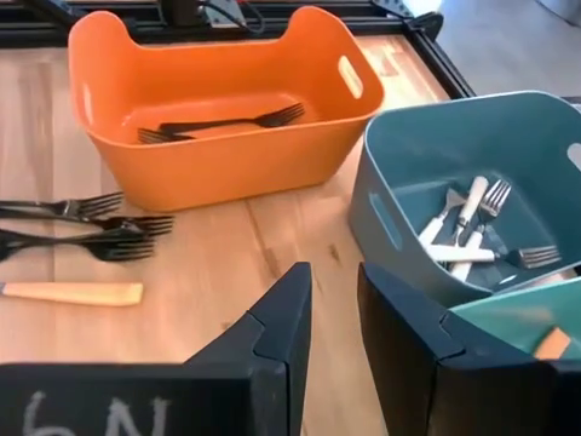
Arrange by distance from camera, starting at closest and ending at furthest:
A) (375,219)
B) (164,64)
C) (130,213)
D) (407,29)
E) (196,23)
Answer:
1. (375,219)
2. (130,213)
3. (164,64)
4. (196,23)
5. (407,29)

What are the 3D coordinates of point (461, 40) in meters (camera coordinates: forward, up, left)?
(2.346, 1.083, -1.048)

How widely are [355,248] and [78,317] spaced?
266 millimetres

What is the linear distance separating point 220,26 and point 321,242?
357mm

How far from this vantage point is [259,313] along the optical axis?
0.08m

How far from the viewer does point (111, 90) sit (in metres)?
0.42

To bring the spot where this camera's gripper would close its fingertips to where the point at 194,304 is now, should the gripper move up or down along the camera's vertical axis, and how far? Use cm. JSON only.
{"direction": "down", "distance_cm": 6.1}

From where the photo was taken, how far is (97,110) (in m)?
0.38

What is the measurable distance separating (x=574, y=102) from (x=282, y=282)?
2.73 m

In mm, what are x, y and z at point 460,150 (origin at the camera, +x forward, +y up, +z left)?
(457, 80, -202)

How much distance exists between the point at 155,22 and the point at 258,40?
0.14 metres

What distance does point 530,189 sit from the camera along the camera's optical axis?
1.561 ft

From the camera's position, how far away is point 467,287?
0.28 meters

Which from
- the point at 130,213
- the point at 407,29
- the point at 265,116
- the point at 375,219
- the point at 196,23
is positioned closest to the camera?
the point at 375,219

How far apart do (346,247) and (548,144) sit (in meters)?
0.27

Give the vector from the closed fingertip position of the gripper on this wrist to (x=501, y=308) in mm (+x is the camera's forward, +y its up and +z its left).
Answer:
(183, -51, -146)

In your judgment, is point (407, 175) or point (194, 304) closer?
point (194, 304)

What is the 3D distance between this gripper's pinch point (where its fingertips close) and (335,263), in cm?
30.0

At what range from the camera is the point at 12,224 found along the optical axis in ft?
1.24

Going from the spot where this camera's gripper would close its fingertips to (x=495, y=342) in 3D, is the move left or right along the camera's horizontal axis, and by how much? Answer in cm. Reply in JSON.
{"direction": "right", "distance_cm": 1.9}

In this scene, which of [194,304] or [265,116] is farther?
[265,116]

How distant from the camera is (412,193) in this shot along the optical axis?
18.30 inches

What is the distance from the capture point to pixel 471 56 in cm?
226.8

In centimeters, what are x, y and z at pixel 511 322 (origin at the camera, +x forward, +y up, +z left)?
(33.3, -9.1, -19.2)

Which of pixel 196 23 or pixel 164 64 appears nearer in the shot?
pixel 164 64

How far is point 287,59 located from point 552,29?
9.882 ft

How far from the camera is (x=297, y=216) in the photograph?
430 millimetres
